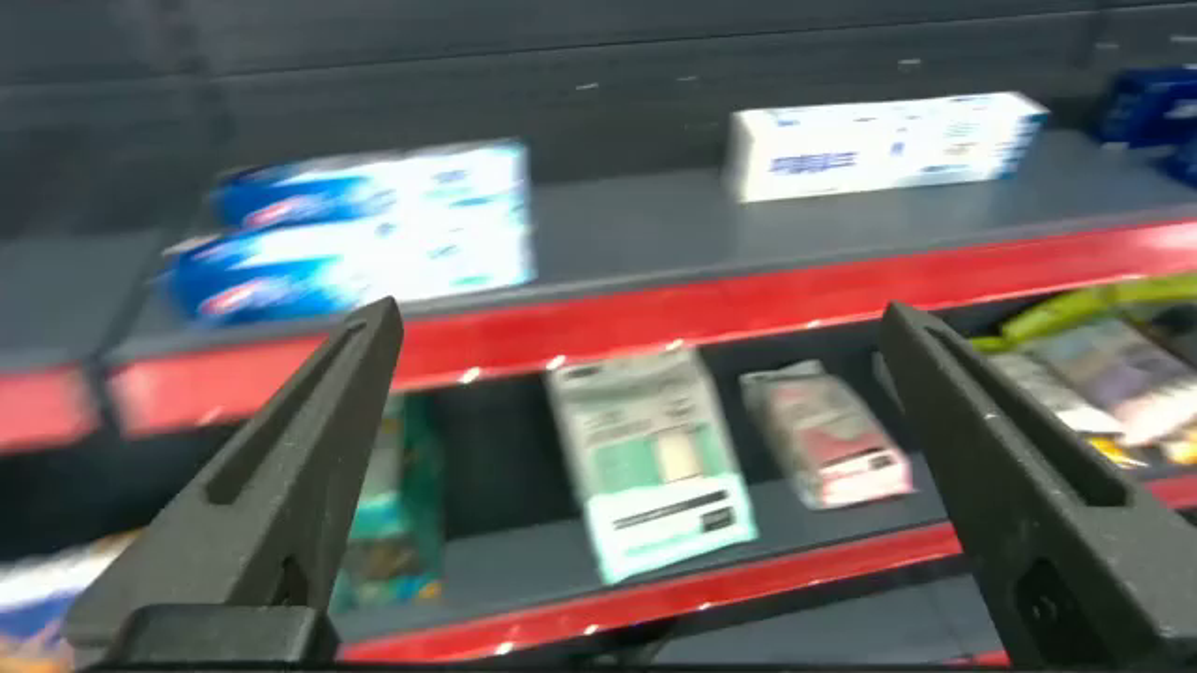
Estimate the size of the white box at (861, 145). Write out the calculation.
Physical size ~ 21.7 cm
Endpoints: (727, 158), (1040, 130)
Size in the image = sqrt((1040 - 727)**2 + (158 - 130)**2) = 314 px
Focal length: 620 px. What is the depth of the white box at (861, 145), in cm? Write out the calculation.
Depth = focal length * physical size / size in the image = 620 * 21.7 / 314 = 42.8 cm
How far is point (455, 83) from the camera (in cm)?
56.3
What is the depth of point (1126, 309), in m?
0.877
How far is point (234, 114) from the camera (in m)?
0.548
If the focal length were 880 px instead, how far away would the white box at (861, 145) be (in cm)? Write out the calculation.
Depth = focal length * physical size / size in the image = 880 * 21.7 / 314 = 60.8 cm
